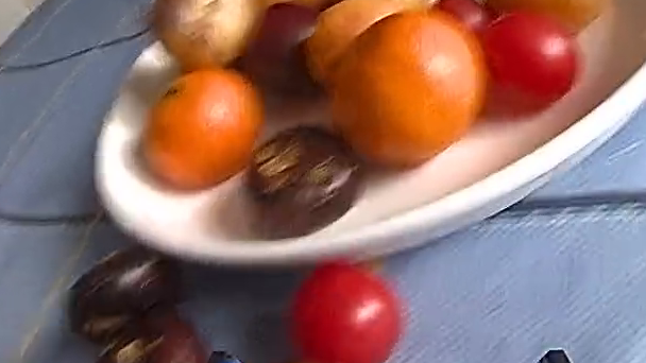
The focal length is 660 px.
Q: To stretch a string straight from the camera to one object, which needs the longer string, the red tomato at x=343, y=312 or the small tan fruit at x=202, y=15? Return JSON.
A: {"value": "the small tan fruit"}
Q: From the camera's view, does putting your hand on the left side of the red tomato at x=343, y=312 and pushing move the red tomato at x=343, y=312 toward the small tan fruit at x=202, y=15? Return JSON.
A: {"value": "no"}
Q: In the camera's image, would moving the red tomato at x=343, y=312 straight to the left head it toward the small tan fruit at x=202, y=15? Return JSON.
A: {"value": "yes"}
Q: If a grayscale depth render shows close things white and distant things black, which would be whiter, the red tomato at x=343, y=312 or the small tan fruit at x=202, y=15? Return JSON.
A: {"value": "the red tomato"}
